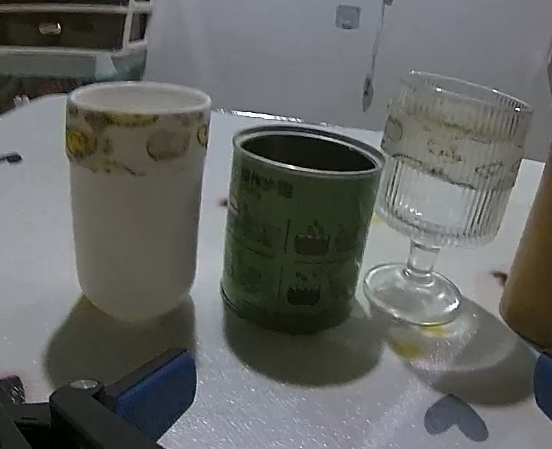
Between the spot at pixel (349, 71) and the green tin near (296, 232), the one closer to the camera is the green tin near (296, 232).
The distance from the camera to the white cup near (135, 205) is 20.6 centimetres.
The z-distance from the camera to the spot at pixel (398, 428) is 19.3 centimetres.
